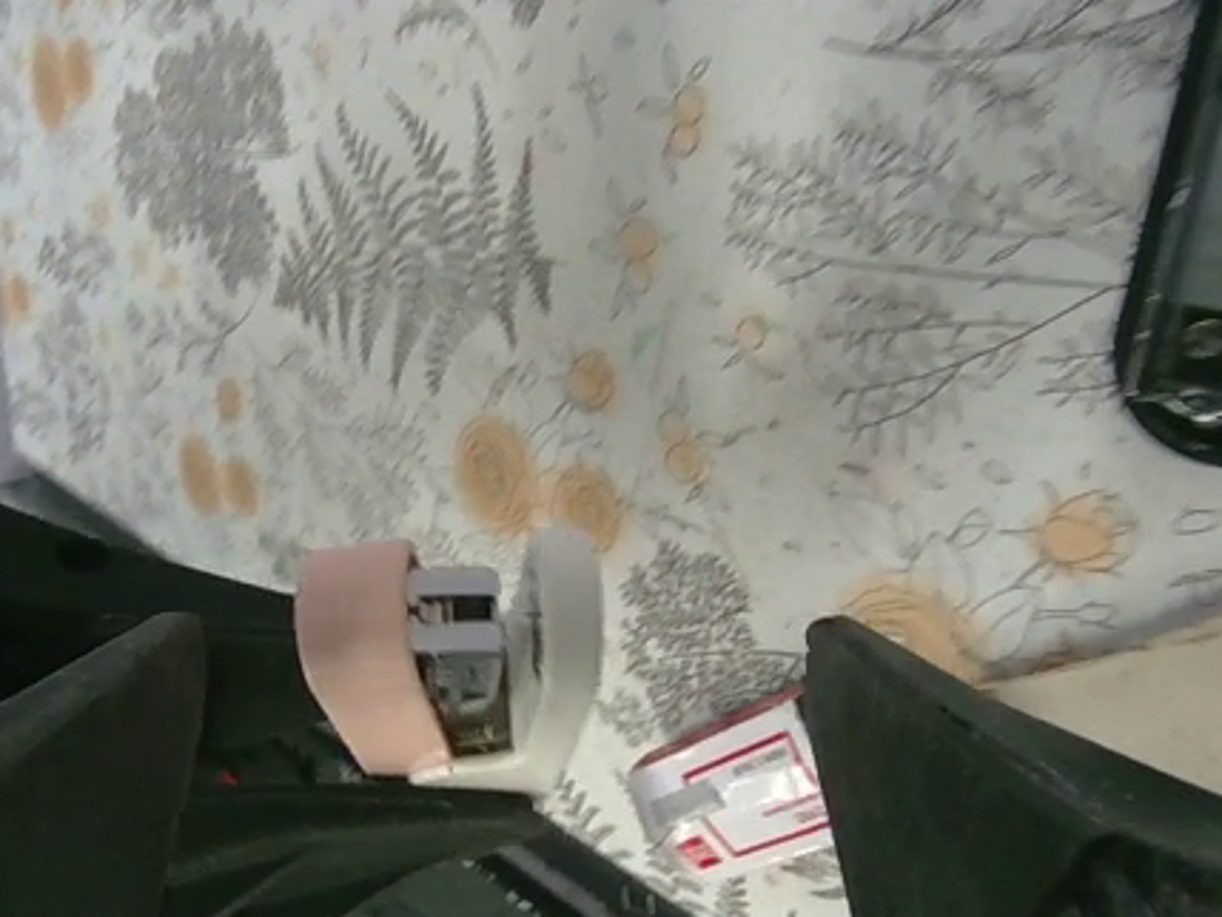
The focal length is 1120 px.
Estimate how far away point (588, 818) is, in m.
0.37
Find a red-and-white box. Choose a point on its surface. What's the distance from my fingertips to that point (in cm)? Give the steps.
Where the fingertips would meet: at (503, 645), depth: about 14.9 cm
Red-and-white box: at (730, 793), depth: about 29.2 cm
Forward = object depth - fingertip depth = 29.2 - 14.9 = 14.3 cm
Right of the fingertips: about 5.9 cm
Down from the fingertips: about 5.7 cm
Total distance = sqrt(forward^2 + right^2 + down^2) = sqrt(14.3^2 + 5.9^2 + 5.7^2) = 16.5 cm
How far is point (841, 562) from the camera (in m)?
0.27
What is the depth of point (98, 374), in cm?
59.3
